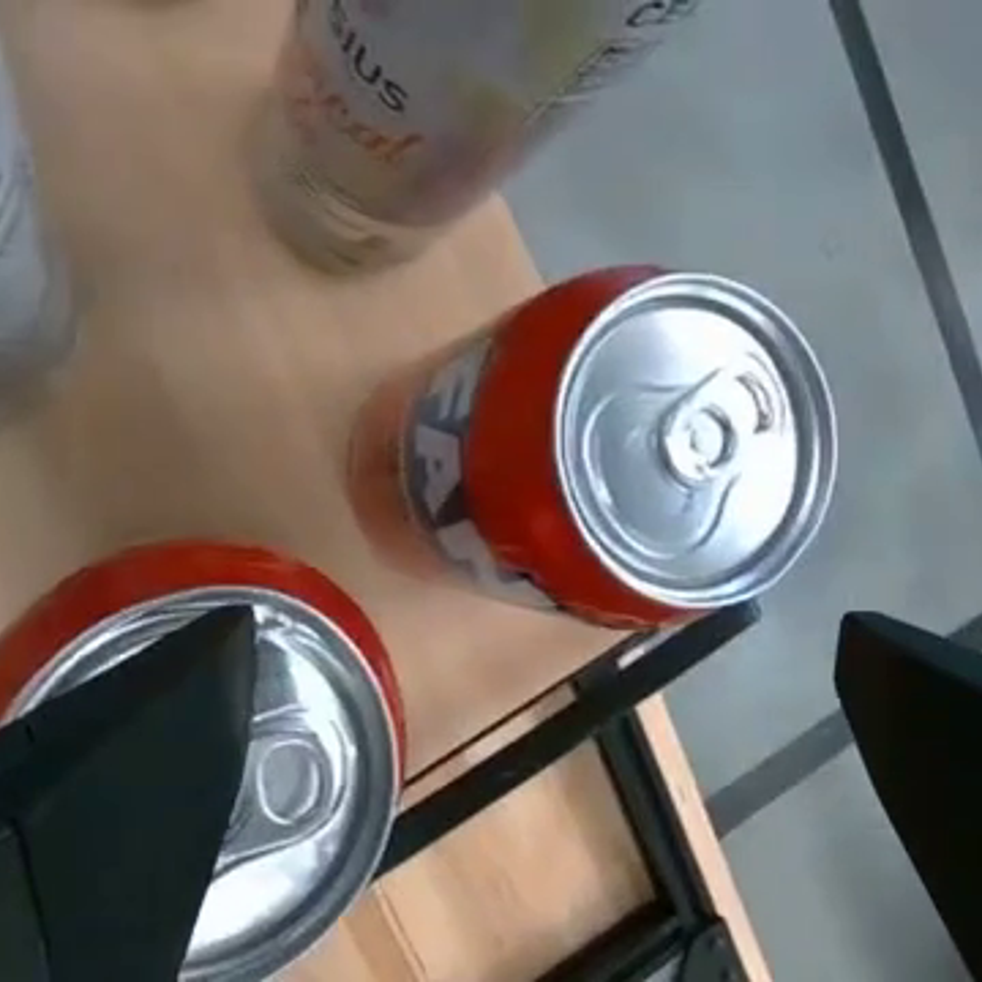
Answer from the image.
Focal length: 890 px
- Scanning the picture right to left like Arabic text, which would you reach first, the carried can located at column 593, row 454 or the silver can located at column 429, row 85?
- the carried can
- Seen from the camera, does reaching the carried can located at column 593, row 454 from its right put the hand between the silver can located at column 429, row 85 and the carried can located at column 593, row 454?
- no
- Which side of the photo, bottom or top, should a crop start from so that the silver can located at column 429, row 85 disappears before the carried can located at column 593, row 454?
- top
